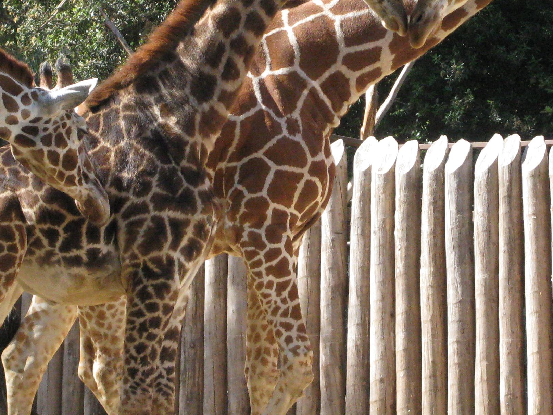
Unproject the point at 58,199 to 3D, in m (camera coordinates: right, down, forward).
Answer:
(-0.92, -0.04, 9.75)

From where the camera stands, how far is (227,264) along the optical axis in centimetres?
1703

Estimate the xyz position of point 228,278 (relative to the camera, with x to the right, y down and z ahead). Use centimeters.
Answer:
(-35, 52, 1689)

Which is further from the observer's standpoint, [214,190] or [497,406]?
[497,406]

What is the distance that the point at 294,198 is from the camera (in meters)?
11.4

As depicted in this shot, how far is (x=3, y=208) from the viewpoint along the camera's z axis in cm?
964

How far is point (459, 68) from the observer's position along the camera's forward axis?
28060mm

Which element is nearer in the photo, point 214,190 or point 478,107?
point 214,190

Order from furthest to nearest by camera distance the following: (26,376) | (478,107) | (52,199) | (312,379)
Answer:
(478,107)
(312,379)
(26,376)
(52,199)

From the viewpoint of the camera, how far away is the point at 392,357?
53.2 feet

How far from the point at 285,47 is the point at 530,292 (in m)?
3.95

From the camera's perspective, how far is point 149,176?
9.71m

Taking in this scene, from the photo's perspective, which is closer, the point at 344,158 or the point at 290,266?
the point at 290,266

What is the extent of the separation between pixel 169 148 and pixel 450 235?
6365mm

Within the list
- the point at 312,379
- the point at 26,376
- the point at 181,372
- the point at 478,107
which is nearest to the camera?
the point at 26,376

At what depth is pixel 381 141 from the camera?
682 inches

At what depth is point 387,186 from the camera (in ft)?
54.1

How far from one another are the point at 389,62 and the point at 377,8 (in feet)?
3.83

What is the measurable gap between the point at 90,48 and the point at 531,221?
55.4 feet

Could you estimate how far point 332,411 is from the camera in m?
16.5

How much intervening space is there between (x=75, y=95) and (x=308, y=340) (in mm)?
2376

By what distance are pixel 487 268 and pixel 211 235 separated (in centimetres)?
607

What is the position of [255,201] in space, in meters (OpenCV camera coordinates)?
(-0.10, -0.03, 11.35)
